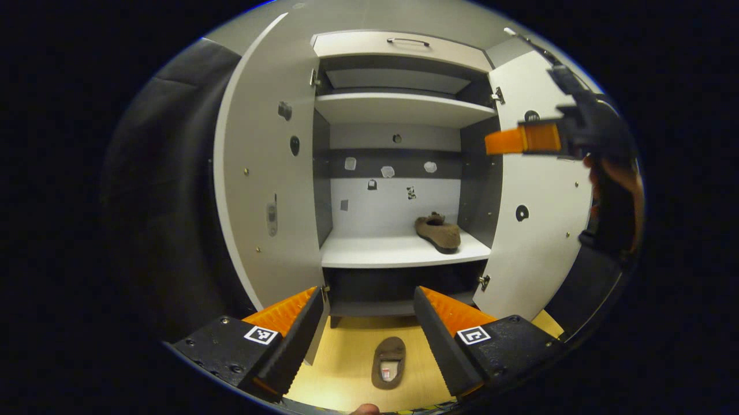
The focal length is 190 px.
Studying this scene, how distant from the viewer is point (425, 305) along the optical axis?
0.364 feet

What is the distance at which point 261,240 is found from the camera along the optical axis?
189 millimetres

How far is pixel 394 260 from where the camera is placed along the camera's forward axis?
42.8 cm

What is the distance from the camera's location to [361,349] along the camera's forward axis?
404 mm

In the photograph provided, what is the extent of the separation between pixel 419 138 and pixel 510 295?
0.611 m

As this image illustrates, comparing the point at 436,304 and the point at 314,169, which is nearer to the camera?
the point at 436,304

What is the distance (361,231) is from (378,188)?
0.188 metres

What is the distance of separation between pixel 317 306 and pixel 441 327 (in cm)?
9.2

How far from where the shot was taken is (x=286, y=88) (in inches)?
8.06

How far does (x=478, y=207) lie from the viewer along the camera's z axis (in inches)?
20.09

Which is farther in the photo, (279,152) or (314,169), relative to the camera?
(314,169)

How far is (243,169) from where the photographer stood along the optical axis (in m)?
0.152

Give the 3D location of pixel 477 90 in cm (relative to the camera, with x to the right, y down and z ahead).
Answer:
(33.5, -41.8, 37.7)

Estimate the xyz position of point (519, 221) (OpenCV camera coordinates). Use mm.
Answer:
(325, 27, 300)

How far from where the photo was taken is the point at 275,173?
0.222m

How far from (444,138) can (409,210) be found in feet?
1.100

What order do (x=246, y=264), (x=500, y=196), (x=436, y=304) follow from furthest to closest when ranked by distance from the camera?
(x=500, y=196) > (x=246, y=264) > (x=436, y=304)

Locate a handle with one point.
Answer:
[409, 41]
